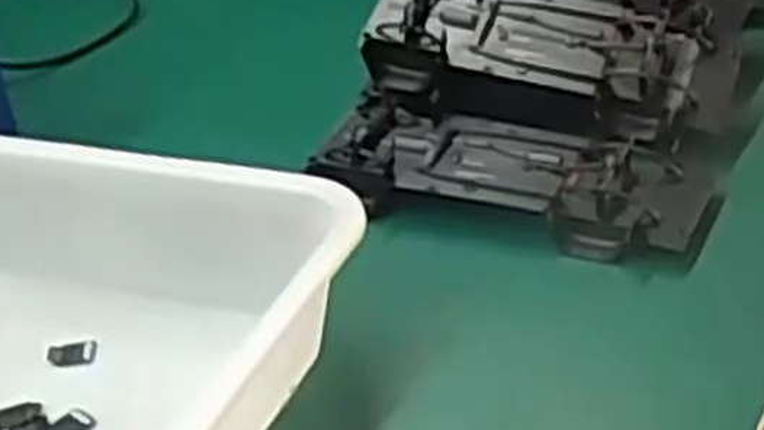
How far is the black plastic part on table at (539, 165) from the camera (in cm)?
55.6
